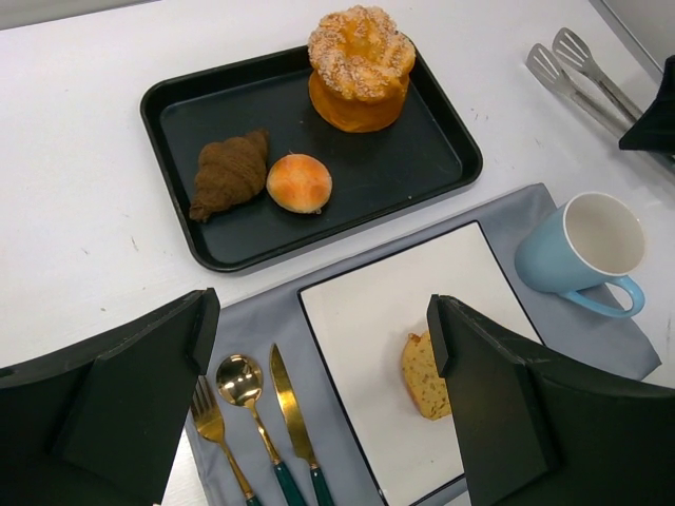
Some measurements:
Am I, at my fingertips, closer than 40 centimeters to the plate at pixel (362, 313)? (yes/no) Yes.
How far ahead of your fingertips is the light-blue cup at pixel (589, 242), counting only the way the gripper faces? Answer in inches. 7.8 inches more.
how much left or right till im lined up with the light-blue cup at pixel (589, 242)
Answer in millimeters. Around 262 millimeters to the right.
